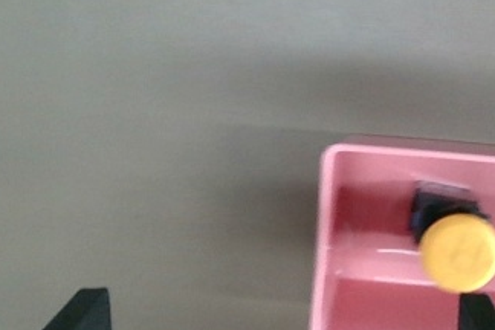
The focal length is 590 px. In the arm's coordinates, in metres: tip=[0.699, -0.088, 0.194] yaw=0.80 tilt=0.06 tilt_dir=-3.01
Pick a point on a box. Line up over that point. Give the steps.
Box: pixel (356, 327)
Where the gripper would land: (317, 192)
Offset right in the image ≈ 0.018 m
Offset up in the image ≈ -0.083 m
Image right, in the arm's axes = (cos(yaw), sin(yaw)) = (cos(0.80), sin(0.80)) = (0.697, 0.717)
Image up, in the arm's axes = (-sin(yaw), cos(yaw)) = (-0.717, 0.697)
Move = offset right × image right + offset up × image up = 0.018 × (0.697, 0.717) + (-0.083) × (-0.717, 0.697) = (0.072, -0.045) m
Target = tip + move = (0.699, -0.088) + (0.072, -0.045) = (0.771, -0.133) m
Length of the move = √(0.072² + (-0.045)²) = 0.085 m
Lined up already (within 0.02 m)? 0.085 ≥ 0.02, so no
